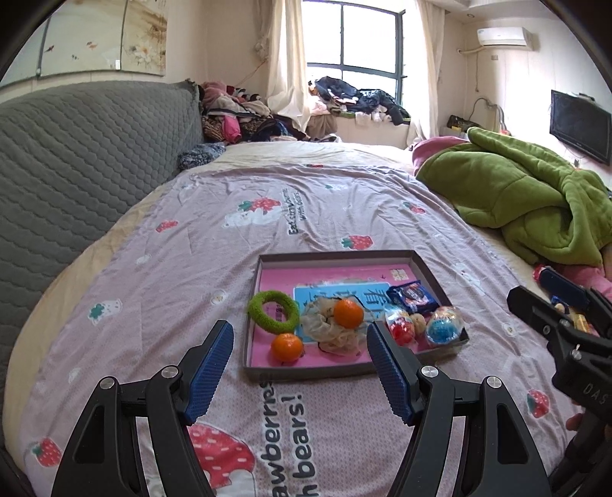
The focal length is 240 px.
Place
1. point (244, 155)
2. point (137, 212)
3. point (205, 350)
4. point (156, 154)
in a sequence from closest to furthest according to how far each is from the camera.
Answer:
1. point (205, 350)
2. point (137, 212)
3. point (156, 154)
4. point (244, 155)

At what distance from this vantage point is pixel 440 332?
25.3 centimetres

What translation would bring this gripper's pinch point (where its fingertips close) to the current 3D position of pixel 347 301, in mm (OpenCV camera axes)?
(58, 15, 163)

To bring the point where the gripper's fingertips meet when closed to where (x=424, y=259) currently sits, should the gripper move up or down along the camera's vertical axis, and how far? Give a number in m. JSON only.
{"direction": "up", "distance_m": 0.042}

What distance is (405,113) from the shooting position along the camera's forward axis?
240.4 cm

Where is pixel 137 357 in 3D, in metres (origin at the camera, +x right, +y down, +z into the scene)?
(-0.237, 0.136, 0.259)

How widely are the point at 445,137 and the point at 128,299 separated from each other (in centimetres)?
110.4

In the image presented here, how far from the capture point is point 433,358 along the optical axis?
0.26 meters

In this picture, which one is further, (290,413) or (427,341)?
(427,341)

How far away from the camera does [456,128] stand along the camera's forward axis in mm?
2148

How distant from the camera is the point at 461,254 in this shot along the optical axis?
463 mm

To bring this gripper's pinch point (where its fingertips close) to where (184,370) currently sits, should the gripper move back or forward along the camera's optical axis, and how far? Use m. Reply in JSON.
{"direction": "back", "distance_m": 0.058}

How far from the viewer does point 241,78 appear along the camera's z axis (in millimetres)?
1916

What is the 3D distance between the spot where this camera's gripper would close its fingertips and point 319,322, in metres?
0.17

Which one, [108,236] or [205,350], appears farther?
[108,236]

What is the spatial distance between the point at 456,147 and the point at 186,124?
57.66 inches

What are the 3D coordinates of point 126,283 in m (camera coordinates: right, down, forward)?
(-0.349, 0.042, 0.372)

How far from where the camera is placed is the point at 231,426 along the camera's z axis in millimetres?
205

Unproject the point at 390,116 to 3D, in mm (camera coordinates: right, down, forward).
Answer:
(1066, -1767, 2329)

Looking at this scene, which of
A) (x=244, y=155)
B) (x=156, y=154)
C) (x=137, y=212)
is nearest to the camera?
(x=137, y=212)

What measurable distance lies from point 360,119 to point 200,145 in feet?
6.46

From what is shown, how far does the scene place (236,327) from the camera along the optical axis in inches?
12.68

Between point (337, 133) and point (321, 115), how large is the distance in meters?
0.31

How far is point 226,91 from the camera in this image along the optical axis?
161.0 centimetres

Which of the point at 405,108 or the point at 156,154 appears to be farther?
the point at 405,108

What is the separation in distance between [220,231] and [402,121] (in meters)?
2.85

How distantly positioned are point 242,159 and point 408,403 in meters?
1.26
